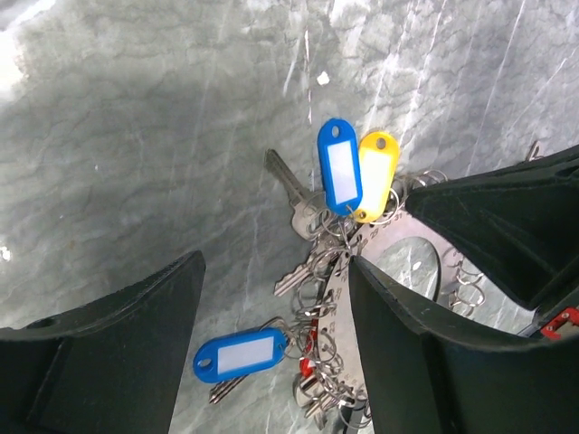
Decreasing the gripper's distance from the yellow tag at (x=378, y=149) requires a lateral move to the right.
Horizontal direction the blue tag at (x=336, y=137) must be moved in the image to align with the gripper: left.
